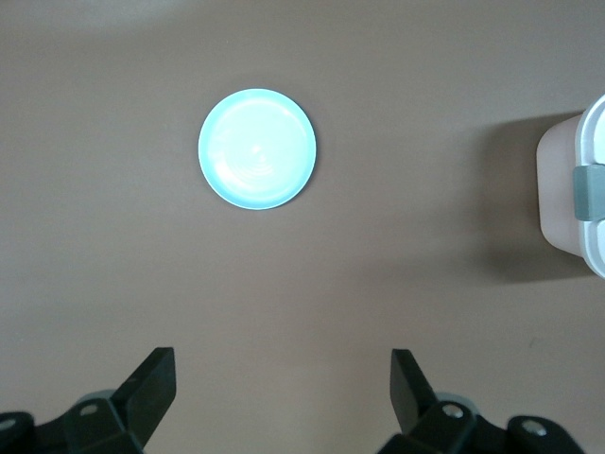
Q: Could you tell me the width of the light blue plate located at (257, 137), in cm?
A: Around 18.3 cm.
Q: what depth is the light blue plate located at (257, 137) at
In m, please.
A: Around 0.578 m.
